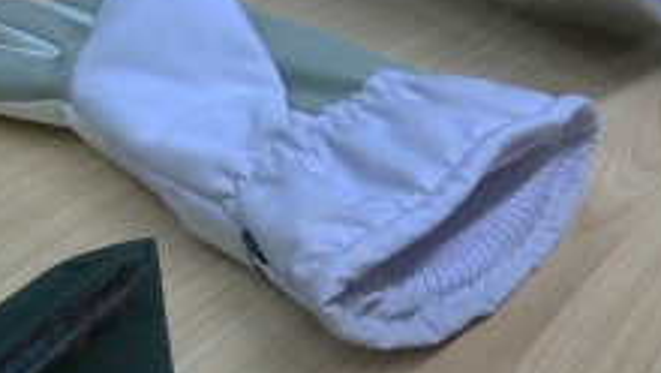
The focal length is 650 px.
Query: How far does the point at <503, 46> lie from the point of view of this shot?
Result: It's roughly 30.6 centimeters from the lens.
Query: Is the grey-palmed glove at <283, 139> less than 11 centimeters from the camera? Yes or no?
Result: no
Query: distance from camera to the point at <172, 85>?
Result: Somewhere near 20.5 centimeters.
Query: Q: distance between the grey-palmed glove at <283, 139> and the point at <383, 254>?
Result: About 5.3 centimeters apart.
Query: Looking at this photo, what's the depth of the point at <70, 281>?
Result: Depth: 7.9 centimeters.
Query: Under 9.9 centimeters from the camera, the point at <205, 341>? Yes or no?
Result: no
